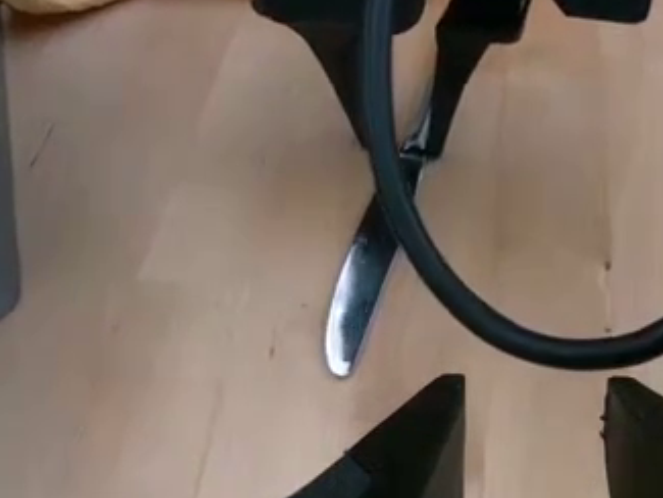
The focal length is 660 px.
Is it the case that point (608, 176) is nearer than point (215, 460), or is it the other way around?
point (215, 460)

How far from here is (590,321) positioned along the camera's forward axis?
0.241m

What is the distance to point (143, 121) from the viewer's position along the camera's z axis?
33.5 cm

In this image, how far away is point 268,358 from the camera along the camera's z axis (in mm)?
252

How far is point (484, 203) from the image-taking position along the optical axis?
28.1cm

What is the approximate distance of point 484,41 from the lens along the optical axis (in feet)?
0.799

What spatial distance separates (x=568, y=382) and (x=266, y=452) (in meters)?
0.110

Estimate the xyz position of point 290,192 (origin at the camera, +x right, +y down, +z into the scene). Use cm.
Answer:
(-1.6, -2.4, 29.8)

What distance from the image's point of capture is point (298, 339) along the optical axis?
25.5 centimetres

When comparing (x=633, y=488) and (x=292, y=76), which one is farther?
(x=292, y=76)

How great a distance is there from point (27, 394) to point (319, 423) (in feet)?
0.347

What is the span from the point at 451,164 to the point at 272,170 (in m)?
0.080

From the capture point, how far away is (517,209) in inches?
10.89

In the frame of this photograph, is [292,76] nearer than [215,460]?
No

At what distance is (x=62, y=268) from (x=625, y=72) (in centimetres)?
27.3

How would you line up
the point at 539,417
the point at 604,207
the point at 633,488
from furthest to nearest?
the point at 604,207 > the point at 539,417 > the point at 633,488

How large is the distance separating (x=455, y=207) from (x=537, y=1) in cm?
15.3

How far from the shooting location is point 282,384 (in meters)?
0.245

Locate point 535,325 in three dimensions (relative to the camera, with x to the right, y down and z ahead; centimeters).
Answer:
(7.8, 2.9, 24.4)

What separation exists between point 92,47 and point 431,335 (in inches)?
9.47

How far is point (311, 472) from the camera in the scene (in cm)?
22.4

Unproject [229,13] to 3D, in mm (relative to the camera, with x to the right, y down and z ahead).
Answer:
(-52, -126, 378)

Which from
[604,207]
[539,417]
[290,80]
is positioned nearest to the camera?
[539,417]
